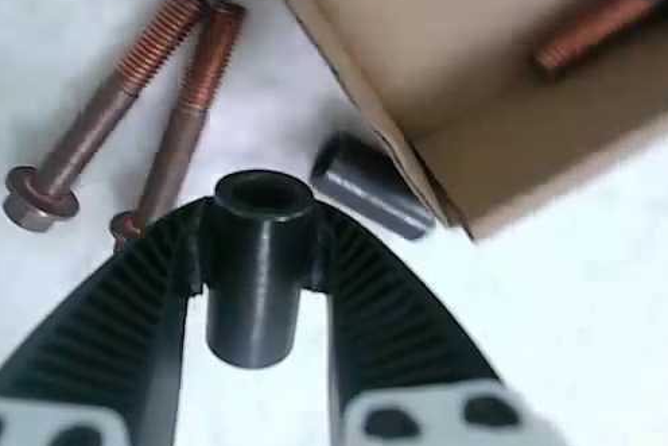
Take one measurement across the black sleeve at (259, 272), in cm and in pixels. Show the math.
Real span ~ 4.2 cm
Endpoints: (247, 369), (273, 171)
Span in pixels = sqrt((273 - 247)**2 + (369 - 171)**2) = 200 px
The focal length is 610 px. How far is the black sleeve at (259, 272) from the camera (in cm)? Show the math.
Depth = focal length * real span / span in pixels = 610 * 4.2 / 200 = 12.8 cm
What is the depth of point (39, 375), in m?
0.085
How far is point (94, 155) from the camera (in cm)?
17.2
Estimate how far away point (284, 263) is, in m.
0.117
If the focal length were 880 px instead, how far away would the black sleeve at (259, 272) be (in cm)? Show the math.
Depth = focal length * real span / span in pixels = 880 * 4.2 / 200 = 18.5 cm
